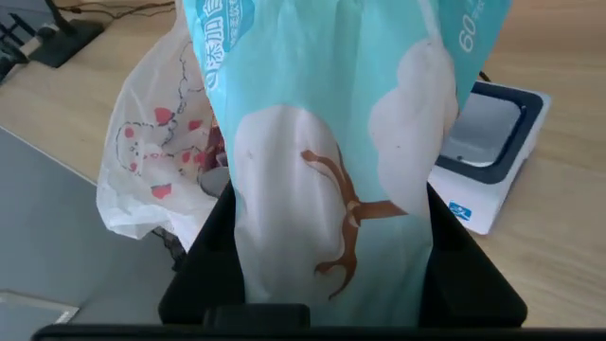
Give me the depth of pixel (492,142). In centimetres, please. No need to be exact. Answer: Roughly 24 centimetres.
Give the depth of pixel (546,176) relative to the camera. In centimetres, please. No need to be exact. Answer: It's 28 centimetres away.
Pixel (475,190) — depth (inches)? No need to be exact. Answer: About 9 inches from the camera.
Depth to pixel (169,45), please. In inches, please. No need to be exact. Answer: It's about 16 inches away.
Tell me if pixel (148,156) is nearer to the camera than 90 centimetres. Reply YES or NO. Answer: YES
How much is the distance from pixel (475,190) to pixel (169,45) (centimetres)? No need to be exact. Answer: I'd say 39 centimetres.
